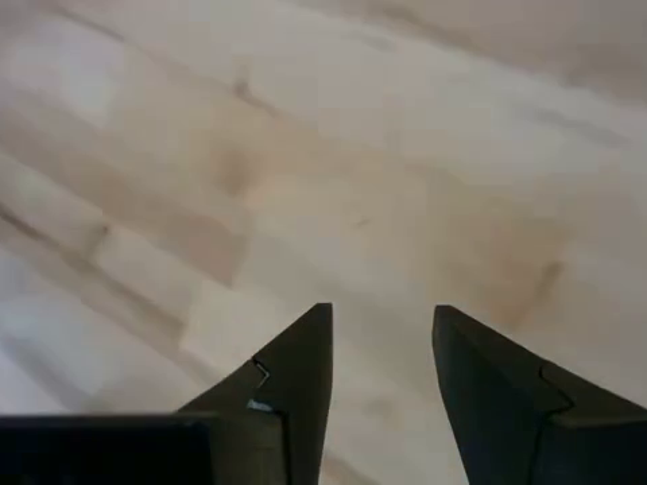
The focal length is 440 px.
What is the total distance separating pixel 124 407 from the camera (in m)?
0.261

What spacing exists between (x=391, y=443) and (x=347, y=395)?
0.028 meters

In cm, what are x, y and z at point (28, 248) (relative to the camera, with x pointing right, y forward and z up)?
(-19.1, 29.0, -0.4)

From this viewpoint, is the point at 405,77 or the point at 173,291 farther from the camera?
the point at 173,291

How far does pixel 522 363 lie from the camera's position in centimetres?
7.2

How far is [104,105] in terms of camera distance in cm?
25.1

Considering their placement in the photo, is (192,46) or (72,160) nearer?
(192,46)

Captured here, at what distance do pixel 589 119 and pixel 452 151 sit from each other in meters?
0.049

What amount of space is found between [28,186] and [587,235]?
0.315m

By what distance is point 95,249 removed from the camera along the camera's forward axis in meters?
0.263

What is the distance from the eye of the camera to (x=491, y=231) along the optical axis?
166 millimetres

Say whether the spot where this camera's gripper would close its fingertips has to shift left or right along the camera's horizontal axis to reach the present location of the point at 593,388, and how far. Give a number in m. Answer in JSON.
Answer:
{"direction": "right", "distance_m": 0.025}

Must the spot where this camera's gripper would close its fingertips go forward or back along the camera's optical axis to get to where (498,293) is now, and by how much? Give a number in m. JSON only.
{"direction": "forward", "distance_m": 0.058}

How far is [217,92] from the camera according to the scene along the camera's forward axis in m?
0.216

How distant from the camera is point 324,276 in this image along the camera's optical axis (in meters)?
0.198

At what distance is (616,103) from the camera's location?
0.476 feet

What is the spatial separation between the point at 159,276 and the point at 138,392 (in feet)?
0.236

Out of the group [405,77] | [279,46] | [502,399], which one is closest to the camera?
[502,399]

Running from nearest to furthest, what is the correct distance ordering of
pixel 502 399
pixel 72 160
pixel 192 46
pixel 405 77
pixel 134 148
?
pixel 502 399, pixel 405 77, pixel 192 46, pixel 134 148, pixel 72 160

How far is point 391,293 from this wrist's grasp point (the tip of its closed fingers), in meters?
0.077

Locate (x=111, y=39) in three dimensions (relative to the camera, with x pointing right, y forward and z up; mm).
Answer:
(-117, 245, 112)

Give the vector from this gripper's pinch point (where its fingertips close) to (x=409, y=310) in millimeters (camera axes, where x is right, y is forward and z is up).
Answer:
(21, 73, -8)

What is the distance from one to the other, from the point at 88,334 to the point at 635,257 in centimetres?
28.6

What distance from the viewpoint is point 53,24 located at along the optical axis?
0.265m

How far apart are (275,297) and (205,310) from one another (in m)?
0.044

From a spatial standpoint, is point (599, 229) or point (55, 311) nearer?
point (599, 229)

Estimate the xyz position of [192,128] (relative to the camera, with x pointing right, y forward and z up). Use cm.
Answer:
(-6.6, 22.5, 5.8)
